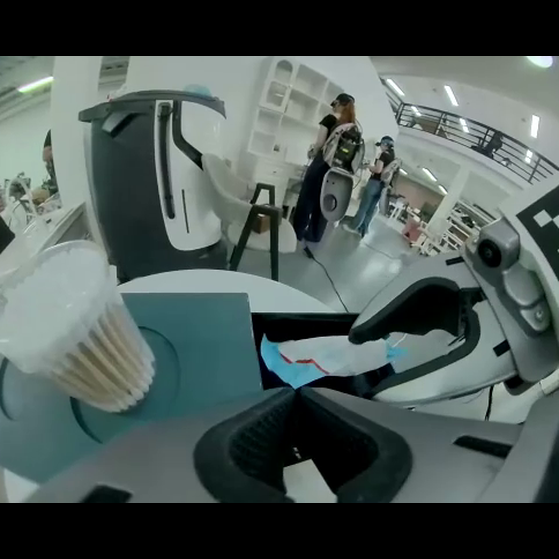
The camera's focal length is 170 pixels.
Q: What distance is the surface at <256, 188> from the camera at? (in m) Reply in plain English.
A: The camera is separated from the surface at <256, 188> by 1.11 m.
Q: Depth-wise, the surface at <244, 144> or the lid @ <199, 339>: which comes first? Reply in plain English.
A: Of the surface at <244, 144> and the lid @ <199, 339>, the camera is closer to the lid @ <199, 339>.
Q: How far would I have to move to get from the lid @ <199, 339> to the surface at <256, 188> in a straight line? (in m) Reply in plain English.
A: Straight-line distance, the lid @ <199, 339> to the surface at <256, 188>: 1.18 m.
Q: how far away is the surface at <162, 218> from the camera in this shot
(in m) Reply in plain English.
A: Measured from the camera, the surface at <162, 218> is 0.86 m away.
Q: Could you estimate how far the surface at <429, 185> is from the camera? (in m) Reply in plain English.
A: The surface at <429, 185> has a depth from the camera of 4.20 m.
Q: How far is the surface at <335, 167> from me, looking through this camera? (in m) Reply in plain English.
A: The camera is separated from the surface at <335, 167> by 1.54 m.
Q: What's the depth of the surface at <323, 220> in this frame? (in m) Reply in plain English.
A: The distance between the camera and the surface at <323, 220> comes out to 2.01 m.
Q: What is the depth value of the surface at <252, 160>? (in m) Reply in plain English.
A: The estimated depth of the surface at <252, 160> from the camera is 1.73 m.
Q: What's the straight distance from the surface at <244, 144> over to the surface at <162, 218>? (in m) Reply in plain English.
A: The surface at <244, 144> and the surface at <162, 218> sit about 1.64 m from each other.
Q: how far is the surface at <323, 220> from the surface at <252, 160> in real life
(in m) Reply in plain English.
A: The 3D distance between the surface at <252, 160> and the surface at <323, 220> comes to 1.03 m.
